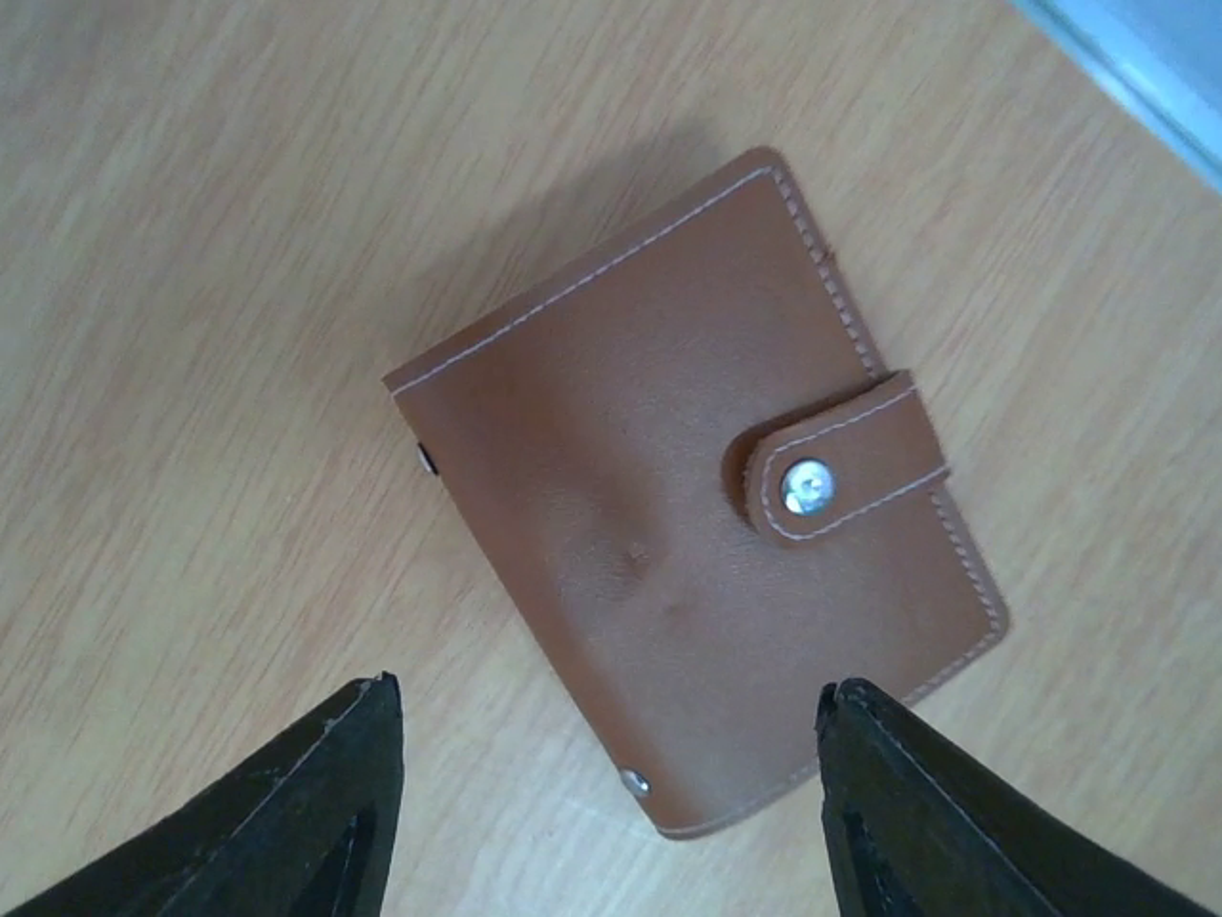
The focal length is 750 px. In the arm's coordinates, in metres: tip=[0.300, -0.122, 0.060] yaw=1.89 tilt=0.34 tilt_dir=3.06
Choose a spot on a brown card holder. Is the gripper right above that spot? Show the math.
Brown card holder: at (617, 425)
Going straight down, the gripper lands at: (582, 618)
Gap right in the picture ≈ 0.006 m
Gap up in the picture ≈ 0.034 m
Picture right, in the arm's axes = (cos(yaw), sin(yaw)) = (cos(1.89), sin(1.89)) = (-0.314, 0.949)
Picture up, in the arm's axes = (-sin(yaw), cos(yaw)) = (-0.949, -0.314)
Move = gap right · picture right + gap up · picture up = 0.006 · (-0.314, 0.949) + 0.034 · (-0.949, -0.314) = (-0.034, -0.005) m
Target = tip + move = (0.300, -0.122) + (-0.034, -0.005) = (0.266, -0.127) m
Distance to move = √((-0.034)² + (-0.005)²) = 0.034 m
Lined up (within 0.02 m)? 0.034 ≥ 0.02, so no
